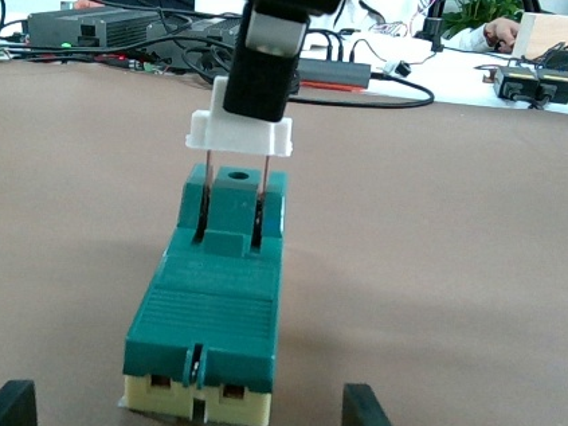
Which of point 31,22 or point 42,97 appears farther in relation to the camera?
point 31,22

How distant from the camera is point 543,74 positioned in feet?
2.462

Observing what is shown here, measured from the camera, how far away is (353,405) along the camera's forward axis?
138mm

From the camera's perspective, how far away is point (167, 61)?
66.6 centimetres

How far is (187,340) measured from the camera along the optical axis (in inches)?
5.68

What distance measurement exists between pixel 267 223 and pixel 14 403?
0.108 meters

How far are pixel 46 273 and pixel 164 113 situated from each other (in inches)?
11.07

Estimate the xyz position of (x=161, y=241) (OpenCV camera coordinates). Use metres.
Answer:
(-0.061, 0.014, 0.255)

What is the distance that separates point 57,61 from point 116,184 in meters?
0.444

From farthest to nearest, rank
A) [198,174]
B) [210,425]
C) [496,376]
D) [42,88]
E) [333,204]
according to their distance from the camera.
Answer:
[42,88] > [333,204] > [198,174] > [496,376] > [210,425]

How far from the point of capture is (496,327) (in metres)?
0.218

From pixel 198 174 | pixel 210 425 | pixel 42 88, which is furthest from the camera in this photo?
pixel 42 88

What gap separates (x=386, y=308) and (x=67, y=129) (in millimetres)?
302

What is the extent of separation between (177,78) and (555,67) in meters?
0.720

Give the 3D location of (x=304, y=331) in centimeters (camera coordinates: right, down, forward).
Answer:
(0.7, 4.5, 20.1)

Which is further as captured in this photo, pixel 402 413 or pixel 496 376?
pixel 496 376

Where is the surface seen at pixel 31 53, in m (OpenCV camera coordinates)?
(-0.334, -0.212, 0.660)

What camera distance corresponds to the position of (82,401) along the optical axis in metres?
0.155

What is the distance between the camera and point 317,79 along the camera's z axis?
2.206 feet

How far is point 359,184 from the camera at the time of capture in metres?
0.353

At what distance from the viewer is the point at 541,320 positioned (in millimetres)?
227

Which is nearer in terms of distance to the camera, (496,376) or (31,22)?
(496,376)

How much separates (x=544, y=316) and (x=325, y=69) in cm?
49.8
